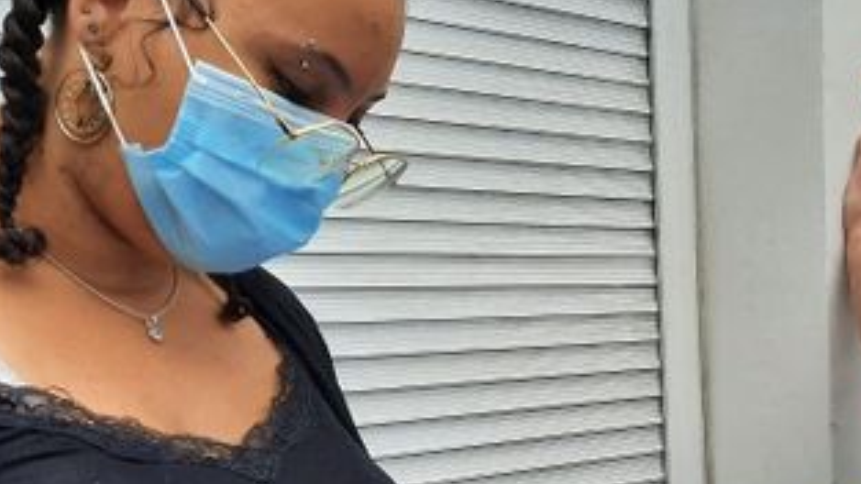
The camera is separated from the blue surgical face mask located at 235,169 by 66.9 cm.
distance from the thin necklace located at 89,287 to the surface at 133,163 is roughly 6.8 cm
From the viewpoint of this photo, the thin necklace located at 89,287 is 66.3 cm away.
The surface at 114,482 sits 58.1 cm from the camera.
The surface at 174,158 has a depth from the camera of 65.4 cm.
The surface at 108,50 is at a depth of 65.0 cm.
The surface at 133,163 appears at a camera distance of 65.1 cm.
